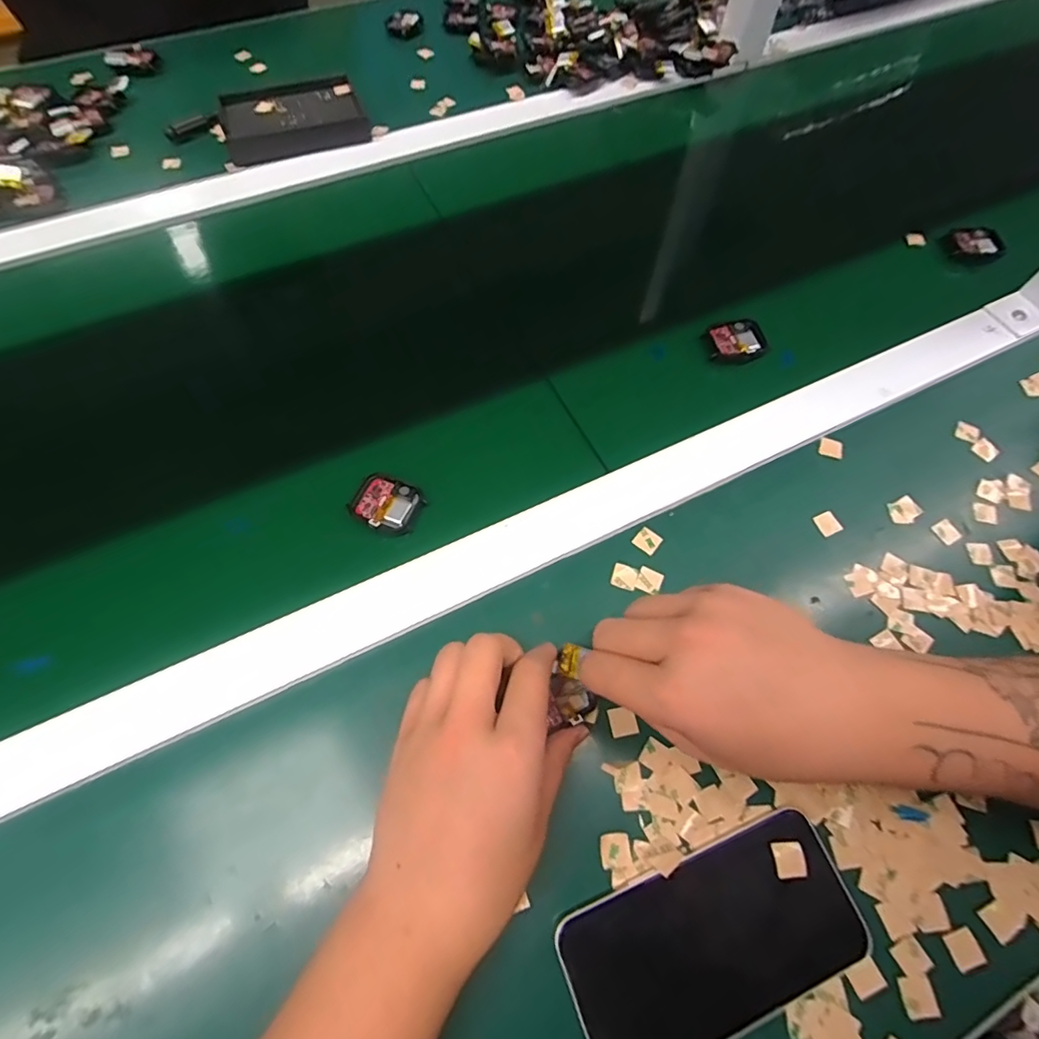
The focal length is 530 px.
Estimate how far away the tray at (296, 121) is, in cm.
54.3
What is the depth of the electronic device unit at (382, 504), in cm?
35.4
